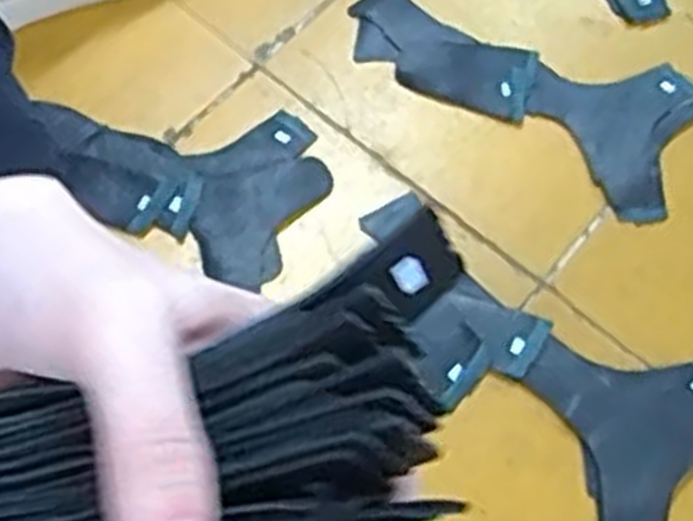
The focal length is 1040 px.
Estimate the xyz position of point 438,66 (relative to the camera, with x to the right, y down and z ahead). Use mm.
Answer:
(53, -112, 589)

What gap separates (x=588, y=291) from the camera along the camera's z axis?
1.788ft

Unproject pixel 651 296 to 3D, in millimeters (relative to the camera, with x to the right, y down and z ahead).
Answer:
(158, 18, 543)

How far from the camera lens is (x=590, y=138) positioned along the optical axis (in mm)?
579

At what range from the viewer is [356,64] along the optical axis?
1.943ft

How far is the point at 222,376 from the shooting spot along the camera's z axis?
21.9 cm

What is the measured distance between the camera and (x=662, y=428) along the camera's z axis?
510 millimetres

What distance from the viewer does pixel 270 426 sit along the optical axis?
21.4 centimetres

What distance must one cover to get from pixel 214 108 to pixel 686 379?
0.29 m

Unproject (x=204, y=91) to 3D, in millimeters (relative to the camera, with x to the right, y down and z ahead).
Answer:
(-80, -96, 584)

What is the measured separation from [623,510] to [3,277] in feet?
1.17

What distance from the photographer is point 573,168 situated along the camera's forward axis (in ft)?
1.88

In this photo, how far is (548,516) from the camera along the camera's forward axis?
499mm

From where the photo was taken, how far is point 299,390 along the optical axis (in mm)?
215
